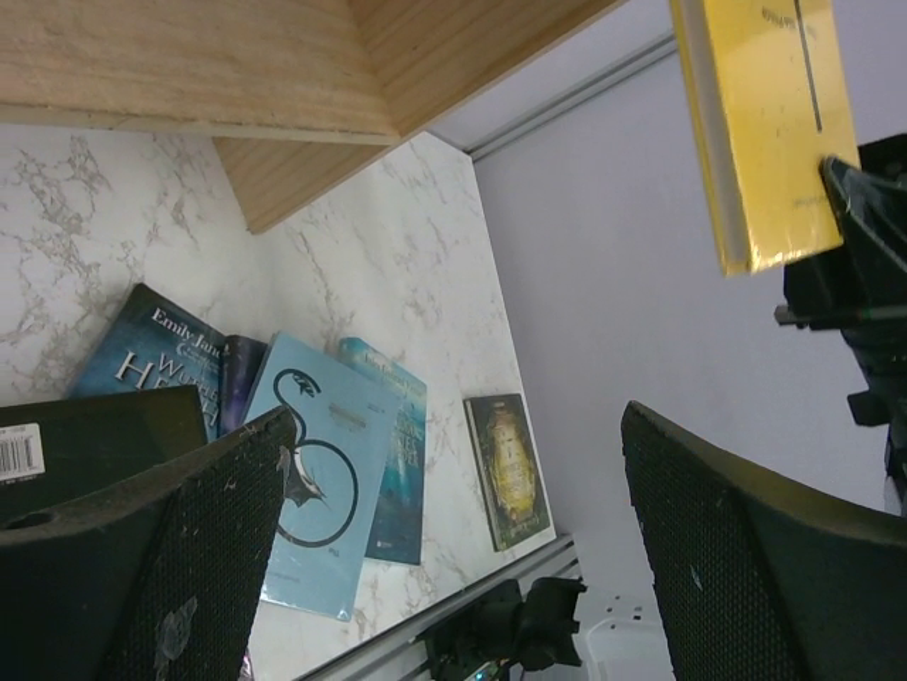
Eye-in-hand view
Estimate the straight-line distance from the gripper tips to the yellow book.
approximately 19.0 cm
Whether the barcode sticker is to the gripper's right.
no
what depth is the barcode sticker at
approximately 34.0 cm
